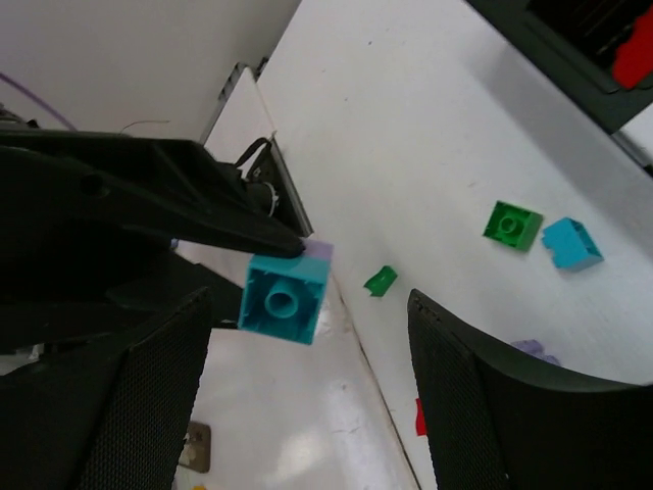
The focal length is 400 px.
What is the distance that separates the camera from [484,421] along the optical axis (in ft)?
0.251

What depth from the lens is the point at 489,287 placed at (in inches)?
13.56

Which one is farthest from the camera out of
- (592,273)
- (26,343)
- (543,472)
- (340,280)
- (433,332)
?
(340,280)

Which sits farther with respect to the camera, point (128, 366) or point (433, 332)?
point (433, 332)

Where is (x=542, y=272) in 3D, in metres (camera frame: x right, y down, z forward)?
(0.170, 0.017, 0.313)

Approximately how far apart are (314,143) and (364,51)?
13.4 cm

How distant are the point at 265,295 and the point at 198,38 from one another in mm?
694

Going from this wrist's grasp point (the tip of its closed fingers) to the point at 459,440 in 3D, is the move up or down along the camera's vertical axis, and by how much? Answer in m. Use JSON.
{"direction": "down", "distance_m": 0.027}

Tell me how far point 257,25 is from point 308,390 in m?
0.630

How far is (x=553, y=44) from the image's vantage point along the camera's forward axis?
0.640 feet

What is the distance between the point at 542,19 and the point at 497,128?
0.513ft

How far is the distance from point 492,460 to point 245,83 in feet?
2.533

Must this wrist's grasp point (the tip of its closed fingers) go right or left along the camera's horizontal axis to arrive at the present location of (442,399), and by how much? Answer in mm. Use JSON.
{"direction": "right", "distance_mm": 36}

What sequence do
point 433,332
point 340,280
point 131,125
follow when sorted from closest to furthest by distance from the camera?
point 433,332
point 340,280
point 131,125

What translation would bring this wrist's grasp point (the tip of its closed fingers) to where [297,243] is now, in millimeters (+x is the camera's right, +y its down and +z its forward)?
(-6, -20, 19)

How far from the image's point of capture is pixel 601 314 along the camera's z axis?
0.279 metres

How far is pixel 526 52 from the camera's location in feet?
0.675

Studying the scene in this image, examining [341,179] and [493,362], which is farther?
[341,179]

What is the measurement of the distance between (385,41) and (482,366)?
1.579 ft

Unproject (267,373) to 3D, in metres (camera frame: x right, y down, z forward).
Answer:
(-0.087, 0.180, 0.588)

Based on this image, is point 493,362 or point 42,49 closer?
point 493,362

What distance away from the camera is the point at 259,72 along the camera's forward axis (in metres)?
0.735

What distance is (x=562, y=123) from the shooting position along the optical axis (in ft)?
1.020

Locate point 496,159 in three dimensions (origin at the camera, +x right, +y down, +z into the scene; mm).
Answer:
(150, -81, 351)

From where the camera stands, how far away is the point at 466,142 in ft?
1.230

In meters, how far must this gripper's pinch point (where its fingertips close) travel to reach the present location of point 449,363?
0.064

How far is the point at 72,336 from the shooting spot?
161 mm
